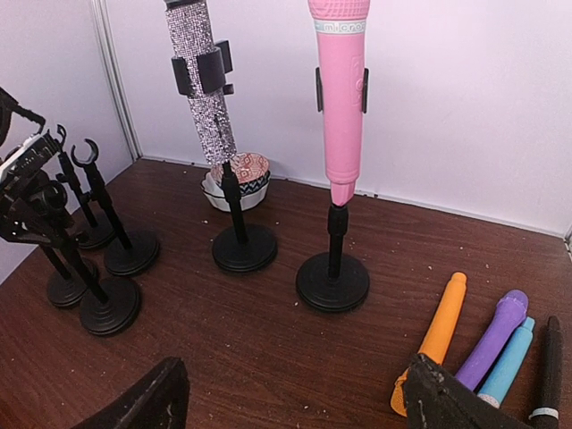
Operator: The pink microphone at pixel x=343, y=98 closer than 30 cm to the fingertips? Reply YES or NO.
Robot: YES
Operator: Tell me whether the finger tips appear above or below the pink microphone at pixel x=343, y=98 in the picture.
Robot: below
